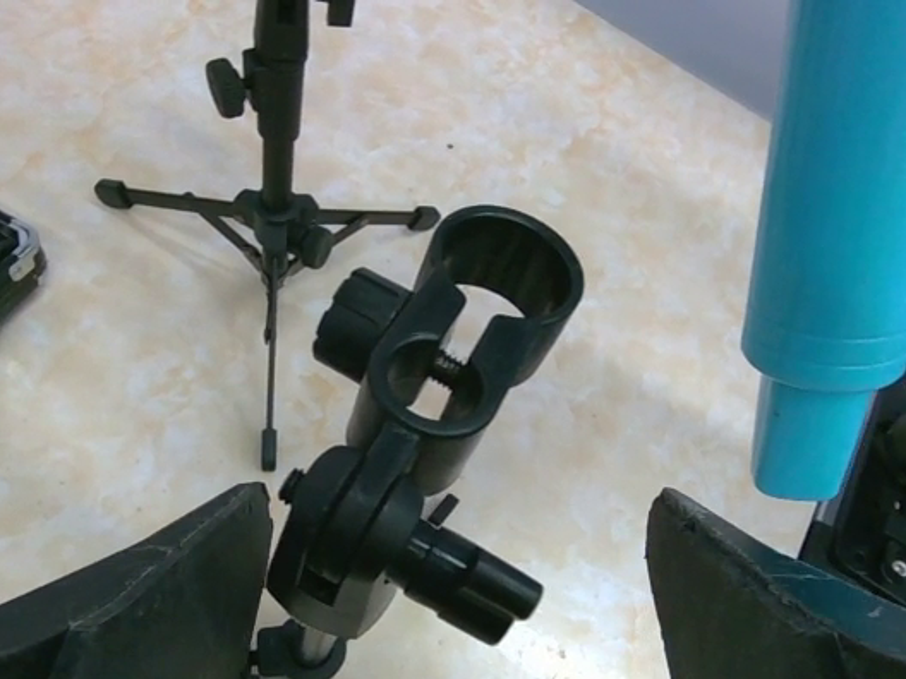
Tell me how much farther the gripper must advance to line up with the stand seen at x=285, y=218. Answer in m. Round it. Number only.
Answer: 0.22
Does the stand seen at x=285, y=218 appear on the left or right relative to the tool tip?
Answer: left
